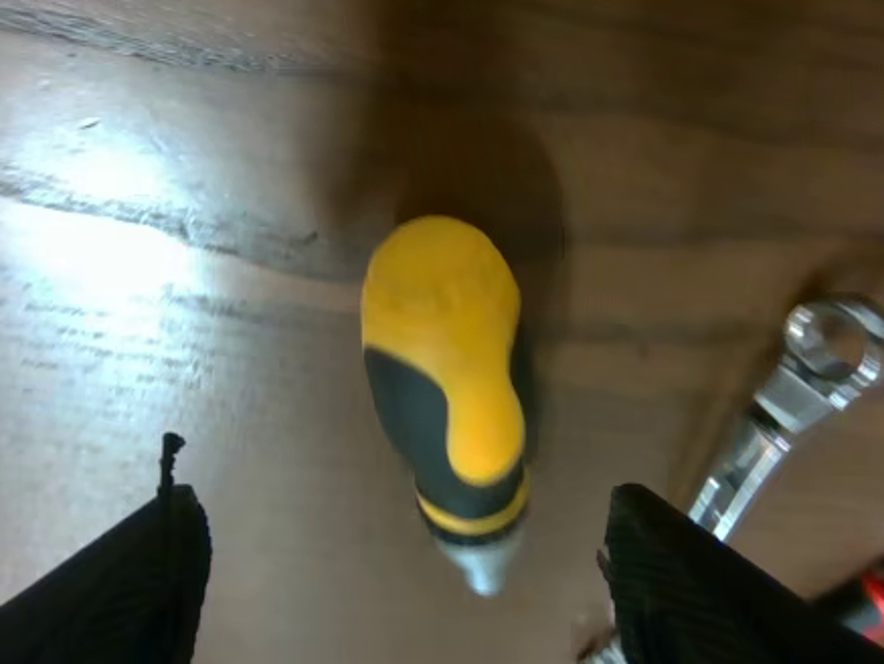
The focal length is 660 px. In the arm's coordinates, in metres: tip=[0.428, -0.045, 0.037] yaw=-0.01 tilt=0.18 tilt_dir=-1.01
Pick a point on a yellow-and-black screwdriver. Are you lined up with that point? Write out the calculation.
Yellow-and-black screwdriver: pixel (442, 298)
Spot straight below the gripper: (390, 427)
Offset right in the picture: about 0.009 m
Offset up in the picture: about 0.027 m
Picture right, in the arm's axes = (cos(yaw), sin(yaw)) = (cos(-0.01), sin(-0.01)) = (1.000, -0.010)
Picture up, in the arm's axes = (-sin(yaw), cos(yaw)) = (0.010, 1.000)
Move = offset right * picture right + offset up * picture up = 0.009 * (1.000, -0.010) + 0.027 * (0.010, 1.000) = (0.009, 0.027) m
Target = tip + move = (0.428, -0.045) + (0.009, 0.027) = (0.437, -0.018) m
Distance to move = sqrt(0.009^2 + 0.027^2) = 0.028 m
Lined up (within 0.02 m)? 0.028 >= 0.02, so no
